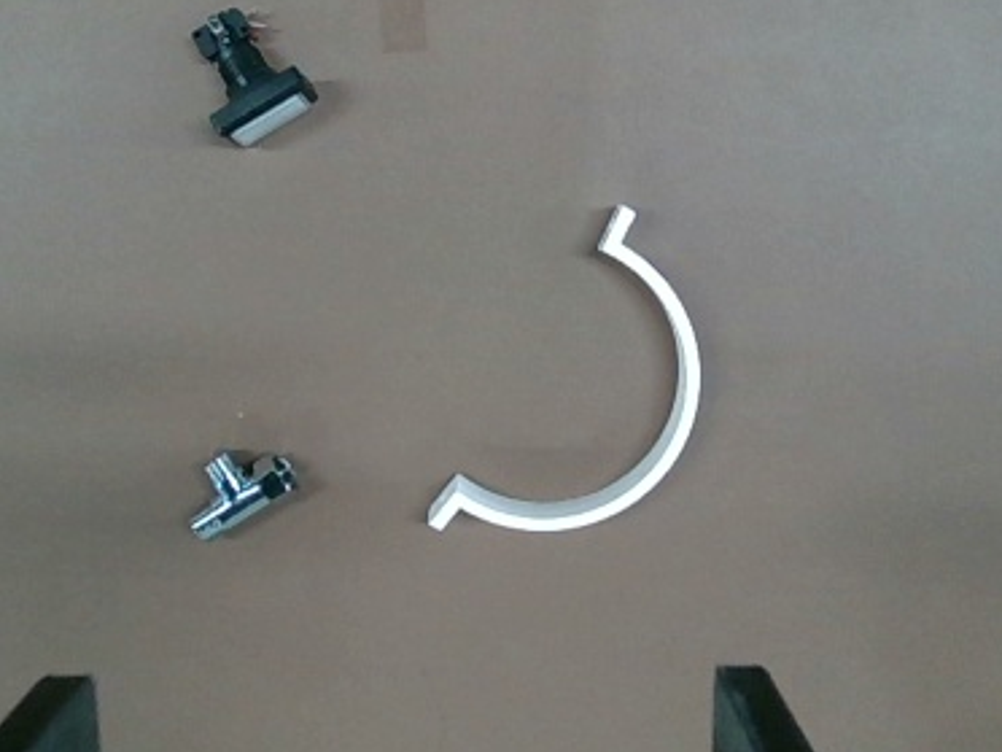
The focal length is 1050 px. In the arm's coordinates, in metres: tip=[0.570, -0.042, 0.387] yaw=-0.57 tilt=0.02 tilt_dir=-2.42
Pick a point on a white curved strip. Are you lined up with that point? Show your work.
White curved strip: pixel (464, 497)
Where the gripper would land: (463, 336)
Error right in the picture ≈ -0.001 m
Error up in the picture ≈ -0.082 m
Picture right, in the arm's axes = (cos(yaw), sin(yaw)) = (cos(-0.57), sin(-0.57)) = (0.842, -0.540)
Picture up, in the arm's axes = (-sin(yaw), cos(yaw)) = (0.540, 0.842)
Move = error right * picture right + error up * picture up = -0.001 * (0.842, -0.540) + (-0.082) * (0.540, 0.842) = (-0.045, -0.069) m
New position = tip + move = (0.570, -0.042) + (-0.045, -0.069) = (0.525, -0.111) m
Distance to move = sqrt((-0.045)^2 + (-0.069)^2) = 0.082 m
Lined up (within 0.02 m)? 0.082 >= 0.02, so no
